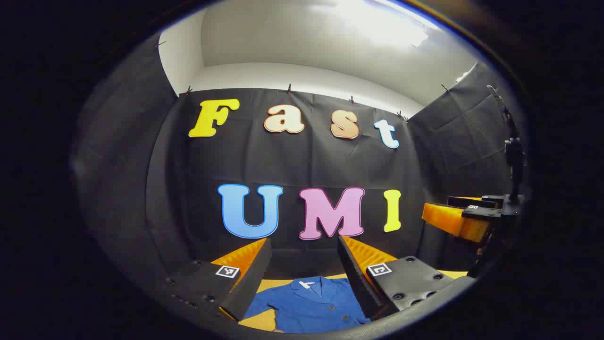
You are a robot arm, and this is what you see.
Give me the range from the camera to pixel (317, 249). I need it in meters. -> About 0.701 meters from the camera.
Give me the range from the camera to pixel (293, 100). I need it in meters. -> About 0.892 meters from the camera.
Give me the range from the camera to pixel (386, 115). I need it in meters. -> About 0.989 meters from the camera.
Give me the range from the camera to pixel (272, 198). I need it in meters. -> About 0.714 meters from the camera.
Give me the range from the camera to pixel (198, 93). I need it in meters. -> About 0.794 meters from the camera.
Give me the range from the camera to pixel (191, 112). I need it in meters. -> About 0.747 meters from the camera.
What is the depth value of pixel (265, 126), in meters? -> I'd estimate 0.803 meters.
